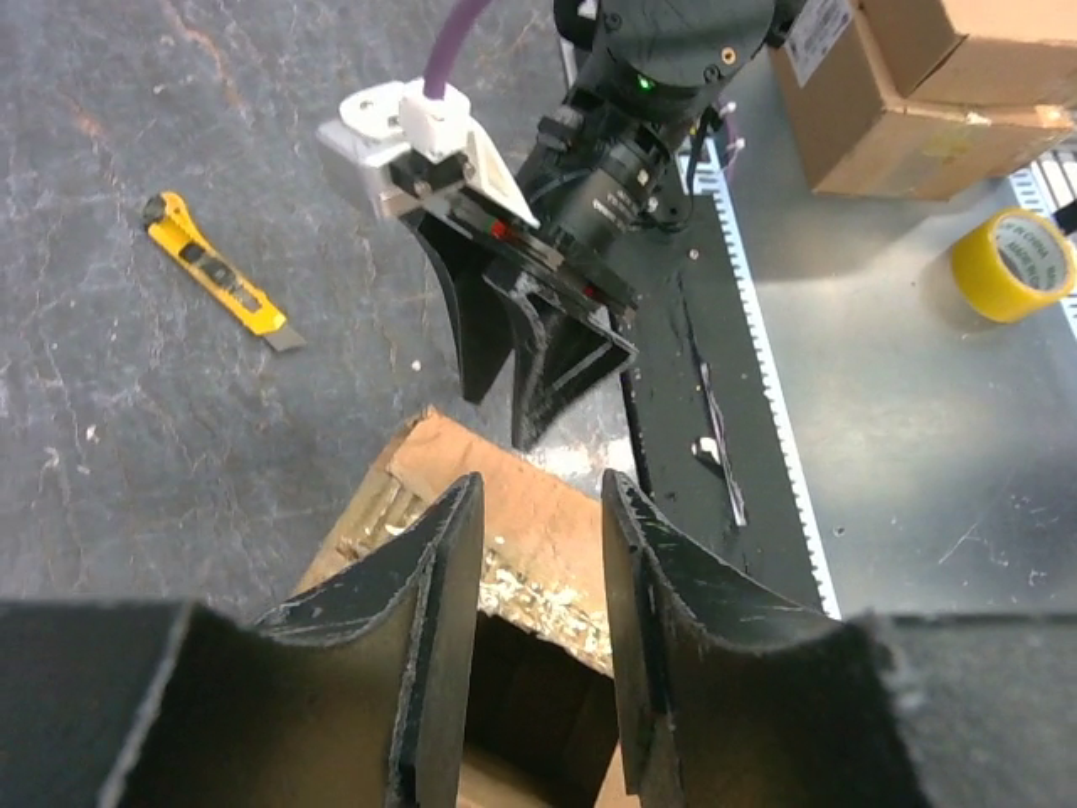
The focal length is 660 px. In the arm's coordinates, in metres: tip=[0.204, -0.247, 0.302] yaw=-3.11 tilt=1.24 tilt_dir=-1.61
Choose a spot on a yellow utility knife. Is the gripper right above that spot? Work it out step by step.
Yellow utility knife: at (165, 219)
Spot straight below the gripper: (498, 540)
Error right in the picture ≈ -0.210 m
Error up in the picture ≈ 0.241 m
Picture right, in the arm's axes = (cos(yaw), sin(yaw)) = (cos(-3.11), sin(-3.11)) = (-1.000, -0.032)
Picture up, in the arm's axes = (-sin(yaw), cos(yaw)) = (0.032, -1.000)
Move = error right * picture right + error up * picture up = -0.210 * (-1.000, -0.032) + 0.241 * (0.032, -1.000) = (0.218, -0.234) m
Target = tip + move = (0.204, -0.247) + (0.218, -0.234) = (0.422, -0.481) m
Length of the move = sqrt(0.218^2 + (-0.234)^2) = 0.320 m
Lined up (within 0.02 m)? 0.320 >= 0.02, so no
